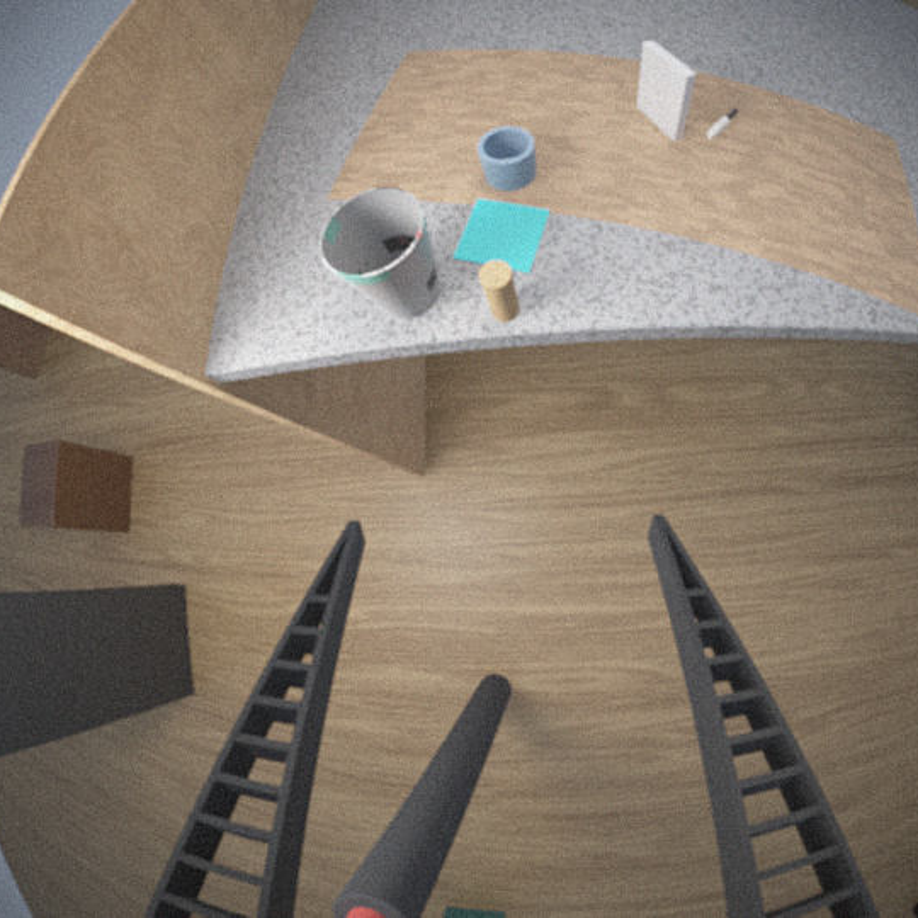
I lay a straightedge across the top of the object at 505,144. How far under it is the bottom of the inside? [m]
0.042
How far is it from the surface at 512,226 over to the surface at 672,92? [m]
0.225
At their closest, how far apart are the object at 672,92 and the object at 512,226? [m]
0.174
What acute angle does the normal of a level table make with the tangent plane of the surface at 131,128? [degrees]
0
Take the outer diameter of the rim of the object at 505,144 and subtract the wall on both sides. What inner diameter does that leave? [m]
0.045
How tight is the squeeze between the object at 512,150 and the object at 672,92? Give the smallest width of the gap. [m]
0.152
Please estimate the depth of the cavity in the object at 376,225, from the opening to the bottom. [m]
0.099
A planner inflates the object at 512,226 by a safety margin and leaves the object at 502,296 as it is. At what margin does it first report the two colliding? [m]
0.029
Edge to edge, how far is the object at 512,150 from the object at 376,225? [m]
0.105
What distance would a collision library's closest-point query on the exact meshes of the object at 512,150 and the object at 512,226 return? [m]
0.017
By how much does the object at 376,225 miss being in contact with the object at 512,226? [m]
0.021
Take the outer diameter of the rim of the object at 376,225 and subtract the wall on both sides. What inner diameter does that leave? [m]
0.083
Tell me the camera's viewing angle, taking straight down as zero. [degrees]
15
